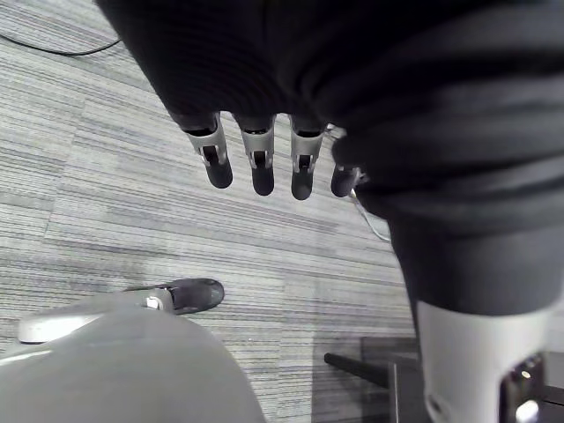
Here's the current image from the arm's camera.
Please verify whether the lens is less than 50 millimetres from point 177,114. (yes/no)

No.

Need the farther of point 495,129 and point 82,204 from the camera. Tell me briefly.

It would be point 82,204.

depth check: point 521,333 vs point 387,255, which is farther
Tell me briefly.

My answer is point 387,255.

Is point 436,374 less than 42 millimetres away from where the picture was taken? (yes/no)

No.

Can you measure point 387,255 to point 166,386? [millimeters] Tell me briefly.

Straight line: 823 millimetres.

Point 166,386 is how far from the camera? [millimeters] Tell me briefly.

78 millimetres.

